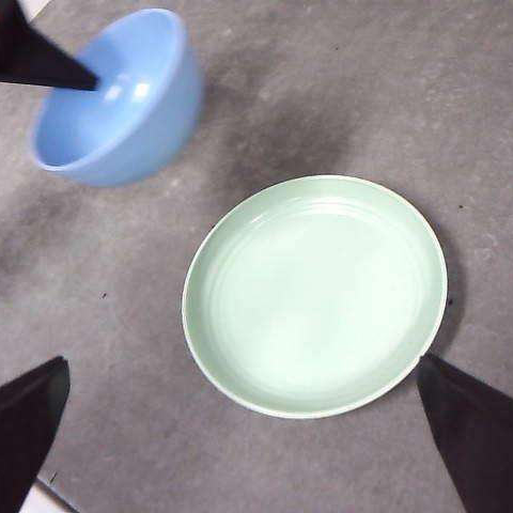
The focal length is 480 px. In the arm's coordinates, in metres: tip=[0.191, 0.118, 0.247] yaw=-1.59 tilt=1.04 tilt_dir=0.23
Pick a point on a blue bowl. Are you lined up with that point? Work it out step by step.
Blue bowl: pixel (139, 130)
Going straight down, the gripper lands at: (384, 506)
Error right in the picture ≈ -0.099 m
Error up in the picture ≈ 0.198 m
Picture right, in the arm's axes = (cos(yaw), sin(yaw)) = (cos(-1.59), sin(-1.59)) = (-0.019, -1.000)
Picture up, in the arm's axes = (-sin(yaw), cos(yaw)) = (1.000, -0.019)
Move = error right × picture right + error up × picture up = -0.099 × (-0.019, -1.000) + 0.198 × (1.000, -0.019) = (0.200, 0.095) m
Goal = tip + move = (0.191, 0.118) + (0.200, 0.095) = (0.391, 0.213) m
Length of the move = √(0.200² + 0.095²) = 0.221 m
Lined up (within 0.02 m)? 0.221 ≥ 0.02, so no
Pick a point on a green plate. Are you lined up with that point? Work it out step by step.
Green plate: pixel (314, 293)
Going straight down, the gripper lands at: (384, 506)
Error right in the picture ≈ -0.028 m
Error up in the picture ≈ 0.147 m
Picture right, in the arm's axes = (cos(yaw), sin(yaw)) = (cos(-1.59), sin(-1.59)) = (-0.019, -1.000)
Picture up, in the arm's axes = (-sin(yaw), cos(yaw)) = (1.000, -0.019)
Move = error right × picture right + error up × picture up = -0.028 × (-0.019, -1.000) + 0.147 × (1.000, -0.019) = (0.148, 0.025) m
Goal = tip + move = (0.191, 0.118) + (0.148, 0.025) = (0.339, 0.143) m
Length of the move = √(0.148² + 0.025²) = 0.150 m
Lined up (within 0.02 m)? 0.150 ≥ 0.02, so no
